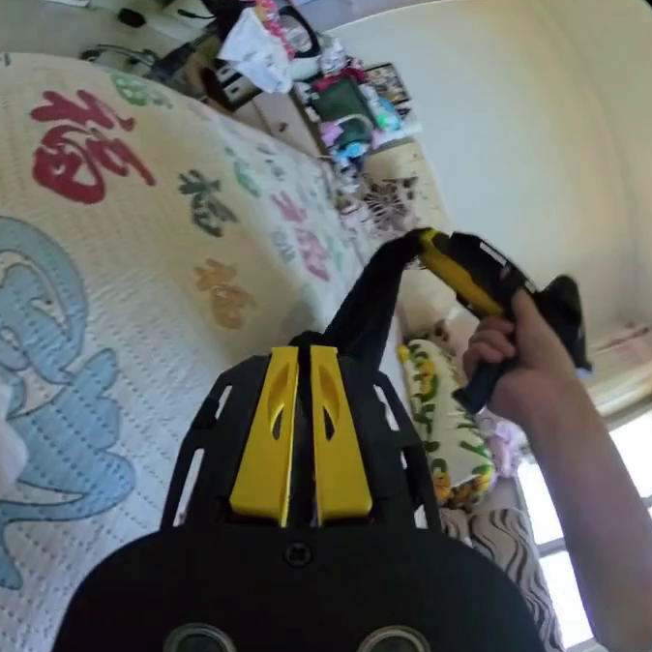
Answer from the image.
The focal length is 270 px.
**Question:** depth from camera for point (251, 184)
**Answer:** It's roughly 15.7 in from the lens.

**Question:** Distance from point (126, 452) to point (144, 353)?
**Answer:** That's roughly 2.6 in.

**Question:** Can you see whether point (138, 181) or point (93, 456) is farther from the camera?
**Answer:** That would be point (138, 181).

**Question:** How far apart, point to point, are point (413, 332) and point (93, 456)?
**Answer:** 87.2 in

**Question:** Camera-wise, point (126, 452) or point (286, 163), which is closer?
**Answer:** Point (126, 452) is nearer the lens.

